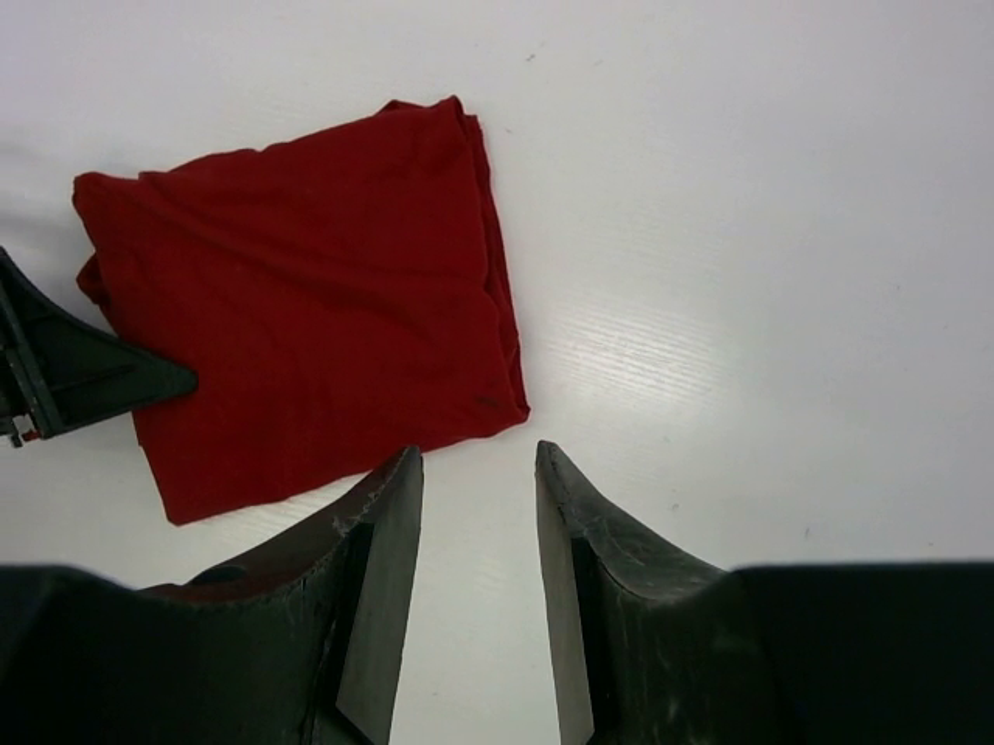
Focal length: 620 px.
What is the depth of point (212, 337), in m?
0.370
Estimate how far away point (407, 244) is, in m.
0.376
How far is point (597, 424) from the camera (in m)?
0.406
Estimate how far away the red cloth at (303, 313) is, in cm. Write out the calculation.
Physical span ≈ 20.6 cm
Opposite edges: (266, 150), (341, 475)
Apparent span = √((341 − 266)² + (475 − 150)²) = 334 px
Distance from the camera = focal length × physical span / apparent span = 620 × 20.6 / 334 = 38.2 cm
